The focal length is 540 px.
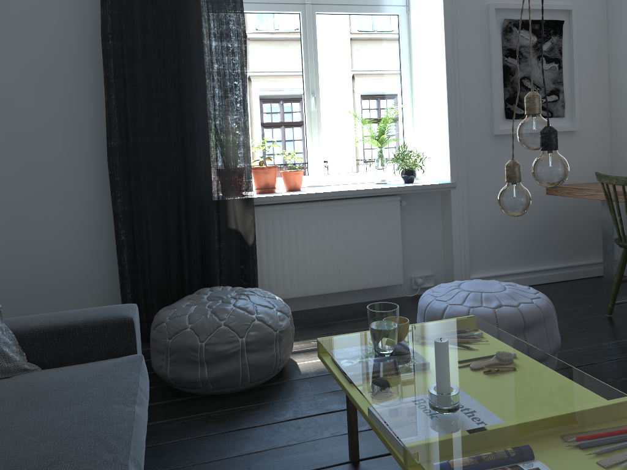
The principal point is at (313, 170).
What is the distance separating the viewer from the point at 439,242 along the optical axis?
3.75 metres

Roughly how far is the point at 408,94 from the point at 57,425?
3264 millimetres

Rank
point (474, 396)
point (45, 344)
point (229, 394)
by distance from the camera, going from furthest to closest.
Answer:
point (474, 396) → point (229, 394) → point (45, 344)

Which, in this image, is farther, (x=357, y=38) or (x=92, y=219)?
(x=357, y=38)

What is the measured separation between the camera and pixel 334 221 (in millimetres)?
3445

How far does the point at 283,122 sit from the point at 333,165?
482mm

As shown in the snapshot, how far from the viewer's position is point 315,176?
12.7ft

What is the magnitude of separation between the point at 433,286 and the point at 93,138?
238 centimetres

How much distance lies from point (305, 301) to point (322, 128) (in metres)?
1.23

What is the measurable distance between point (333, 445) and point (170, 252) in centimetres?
152

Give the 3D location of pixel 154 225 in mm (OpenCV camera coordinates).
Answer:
(-881, 304, 2991)

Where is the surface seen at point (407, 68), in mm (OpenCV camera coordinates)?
(705, -769, 4044)

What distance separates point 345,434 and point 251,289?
2.92ft

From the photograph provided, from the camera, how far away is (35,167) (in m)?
2.96

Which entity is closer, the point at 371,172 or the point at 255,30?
the point at 255,30

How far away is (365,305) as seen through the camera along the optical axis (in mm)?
3523

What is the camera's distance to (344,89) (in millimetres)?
3929

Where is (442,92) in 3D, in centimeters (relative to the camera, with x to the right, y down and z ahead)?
(87, -53, 364)

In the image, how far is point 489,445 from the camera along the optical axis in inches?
347

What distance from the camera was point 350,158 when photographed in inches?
156

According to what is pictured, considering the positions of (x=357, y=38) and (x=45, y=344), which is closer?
(x=45, y=344)

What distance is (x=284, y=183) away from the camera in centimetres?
357

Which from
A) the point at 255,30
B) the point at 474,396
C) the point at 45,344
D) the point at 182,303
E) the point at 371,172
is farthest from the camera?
the point at 474,396
